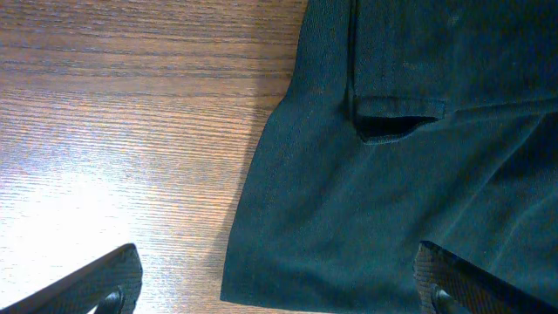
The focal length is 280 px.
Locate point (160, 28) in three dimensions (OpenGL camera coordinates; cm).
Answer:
(-6.0, 6.5, -14.1)

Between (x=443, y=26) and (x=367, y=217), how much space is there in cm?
11.5

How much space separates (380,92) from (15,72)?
0.190 meters

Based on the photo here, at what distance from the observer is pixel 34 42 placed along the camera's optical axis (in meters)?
0.141

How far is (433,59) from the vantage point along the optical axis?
147 mm

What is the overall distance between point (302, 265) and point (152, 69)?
151mm

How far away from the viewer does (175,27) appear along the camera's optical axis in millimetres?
141

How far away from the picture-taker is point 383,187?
17.4 centimetres

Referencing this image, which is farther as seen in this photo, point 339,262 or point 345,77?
point 339,262

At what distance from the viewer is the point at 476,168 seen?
0.168 metres

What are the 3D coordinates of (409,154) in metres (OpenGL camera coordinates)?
(0.077, 0.002, -0.167)

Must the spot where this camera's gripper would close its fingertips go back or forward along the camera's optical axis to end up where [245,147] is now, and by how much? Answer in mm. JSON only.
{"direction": "forward", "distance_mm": 69}

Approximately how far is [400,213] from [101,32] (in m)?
0.197

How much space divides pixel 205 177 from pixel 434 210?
14.4 cm

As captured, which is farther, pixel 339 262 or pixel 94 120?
pixel 339 262

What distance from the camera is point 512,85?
0.149m

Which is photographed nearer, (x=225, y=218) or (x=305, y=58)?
(x=305, y=58)

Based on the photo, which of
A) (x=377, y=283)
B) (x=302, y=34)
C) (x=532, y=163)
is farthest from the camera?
(x=377, y=283)

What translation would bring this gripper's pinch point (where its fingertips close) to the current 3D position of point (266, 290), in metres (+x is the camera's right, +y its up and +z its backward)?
(-0.008, -0.058, -0.100)

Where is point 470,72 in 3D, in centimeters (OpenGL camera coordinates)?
(10.1, 4.5, -14.9)

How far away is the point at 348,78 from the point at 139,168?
129mm

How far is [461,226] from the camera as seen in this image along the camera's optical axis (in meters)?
0.185

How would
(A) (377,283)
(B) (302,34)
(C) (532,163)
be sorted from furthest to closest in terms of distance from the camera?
(A) (377,283), (C) (532,163), (B) (302,34)

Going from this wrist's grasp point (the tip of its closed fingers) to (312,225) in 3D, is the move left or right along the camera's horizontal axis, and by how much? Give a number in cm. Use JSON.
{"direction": "right", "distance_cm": 2.2}

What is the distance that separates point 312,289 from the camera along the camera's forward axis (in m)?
0.197

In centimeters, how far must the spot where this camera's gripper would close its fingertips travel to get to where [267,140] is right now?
7.9

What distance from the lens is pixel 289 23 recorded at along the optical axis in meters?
0.143
